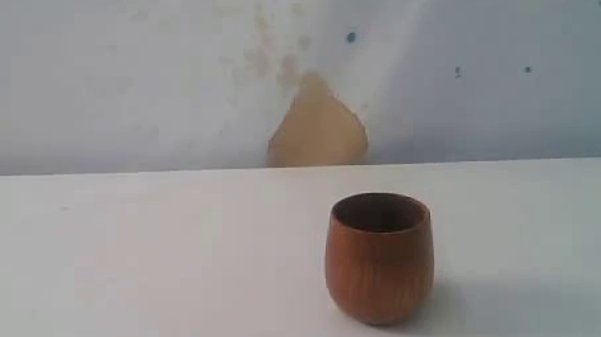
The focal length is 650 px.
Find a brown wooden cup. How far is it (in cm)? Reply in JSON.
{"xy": [379, 246], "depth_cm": 41.7}
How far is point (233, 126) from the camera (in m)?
0.759
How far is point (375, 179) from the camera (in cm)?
70.1
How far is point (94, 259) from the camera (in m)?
0.576
